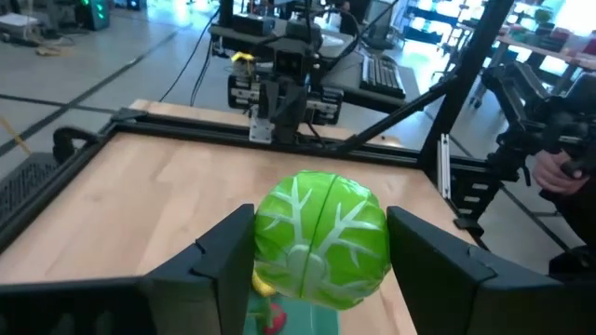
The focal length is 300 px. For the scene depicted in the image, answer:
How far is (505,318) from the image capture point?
54 millimetres

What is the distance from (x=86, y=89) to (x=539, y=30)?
4293 millimetres

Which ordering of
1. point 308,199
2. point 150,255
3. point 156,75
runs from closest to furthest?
point 308,199, point 150,255, point 156,75

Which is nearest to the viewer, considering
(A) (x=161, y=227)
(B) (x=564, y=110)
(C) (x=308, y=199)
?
(C) (x=308, y=199)

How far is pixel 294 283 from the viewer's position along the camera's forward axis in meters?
0.094

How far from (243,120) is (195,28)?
17.687 feet

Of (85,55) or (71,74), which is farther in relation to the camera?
(85,55)

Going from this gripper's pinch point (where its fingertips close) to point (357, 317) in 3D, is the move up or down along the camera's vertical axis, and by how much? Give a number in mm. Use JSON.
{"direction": "down", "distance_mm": 172}

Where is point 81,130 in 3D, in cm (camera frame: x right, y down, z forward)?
(-41.2, -7.5, 56.2)

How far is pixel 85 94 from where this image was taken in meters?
2.710

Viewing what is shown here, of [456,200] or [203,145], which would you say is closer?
[203,145]

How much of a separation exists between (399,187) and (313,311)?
1.287ft

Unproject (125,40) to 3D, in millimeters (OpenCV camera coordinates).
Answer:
(-2468, -1837, 4205)

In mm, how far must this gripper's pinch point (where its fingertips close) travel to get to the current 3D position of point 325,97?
392

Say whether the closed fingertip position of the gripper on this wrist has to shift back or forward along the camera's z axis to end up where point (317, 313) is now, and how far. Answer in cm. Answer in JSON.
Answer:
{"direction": "forward", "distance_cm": 27.2}

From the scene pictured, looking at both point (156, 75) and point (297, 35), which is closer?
point (297, 35)

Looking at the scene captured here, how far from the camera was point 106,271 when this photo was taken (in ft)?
1.240

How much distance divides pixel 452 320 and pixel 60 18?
5.373 m

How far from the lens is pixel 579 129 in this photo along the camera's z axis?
59.6cm

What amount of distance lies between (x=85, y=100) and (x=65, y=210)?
276.0 cm

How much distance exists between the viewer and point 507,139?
79.7cm

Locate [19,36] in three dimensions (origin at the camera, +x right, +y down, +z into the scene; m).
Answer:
(-3.174, -1.513, 3.376)

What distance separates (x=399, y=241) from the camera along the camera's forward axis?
95 millimetres

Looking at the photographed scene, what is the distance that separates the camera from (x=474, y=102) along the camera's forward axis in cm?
432.3

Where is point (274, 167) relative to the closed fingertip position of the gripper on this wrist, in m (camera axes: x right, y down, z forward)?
(-0.067, -0.025, 0.543)

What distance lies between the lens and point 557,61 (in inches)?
116.88

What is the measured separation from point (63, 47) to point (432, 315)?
4.733 metres
